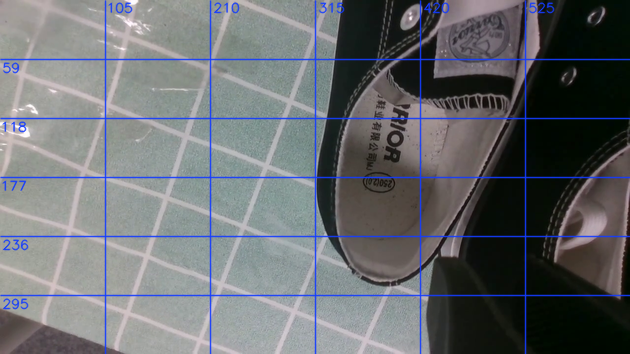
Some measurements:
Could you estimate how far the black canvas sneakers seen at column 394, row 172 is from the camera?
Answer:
It's 0.239 meters away.
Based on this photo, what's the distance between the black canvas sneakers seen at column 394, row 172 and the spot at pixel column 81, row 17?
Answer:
Around 0.196 meters, point to point.
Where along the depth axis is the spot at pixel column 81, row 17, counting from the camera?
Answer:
Around 0.252 meters.
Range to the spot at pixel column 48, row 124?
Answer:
It's roughly 0.265 meters from the lens.
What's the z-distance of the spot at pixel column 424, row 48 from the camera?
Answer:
I'd estimate 0.173 meters.
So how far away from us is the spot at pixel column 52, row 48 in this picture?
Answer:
0.257 meters or so.
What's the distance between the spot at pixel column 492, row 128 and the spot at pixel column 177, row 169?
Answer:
The distance is about 0.178 meters.
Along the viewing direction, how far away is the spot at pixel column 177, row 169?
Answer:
The camera is 0.267 meters from the spot at pixel column 177, row 169.
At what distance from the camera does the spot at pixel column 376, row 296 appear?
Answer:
Depth: 0.277 meters.
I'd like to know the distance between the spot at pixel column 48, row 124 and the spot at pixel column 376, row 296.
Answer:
approx 0.223 meters
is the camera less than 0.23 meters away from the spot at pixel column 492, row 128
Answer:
Yes.
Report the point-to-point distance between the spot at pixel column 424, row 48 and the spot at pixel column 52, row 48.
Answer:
About 0.212 meters apart.
